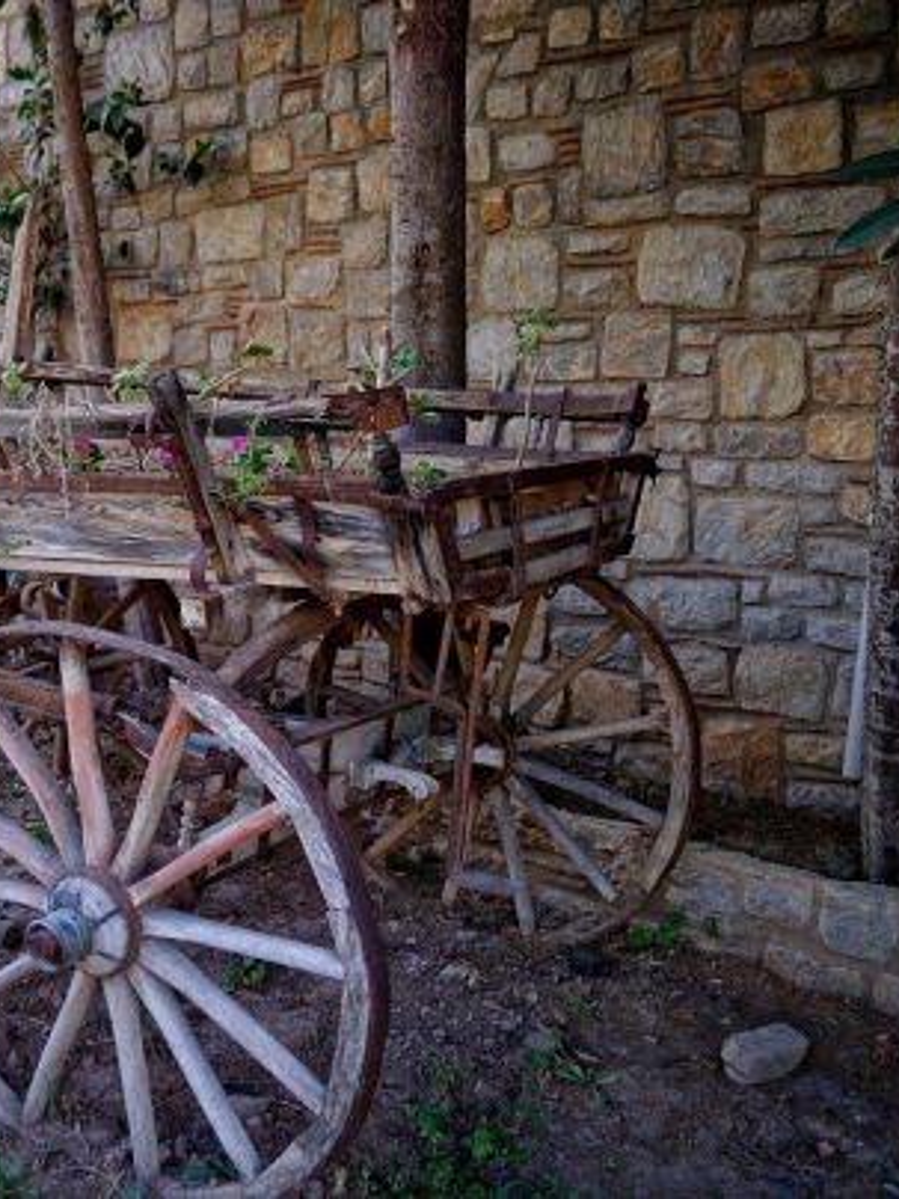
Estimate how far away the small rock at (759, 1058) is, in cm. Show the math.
Endpoints: (721, 1066), (810, 1042)
True span ≈ 19.1 cm
Span in the image = √((810 − 721)² + (1066 − 1042)²) = 92 px
Focal length ≈ 1320 px
Distance from the camera = focal length × true span / span in the image = 1320 × 19.1 / 92 = 274.0 cm
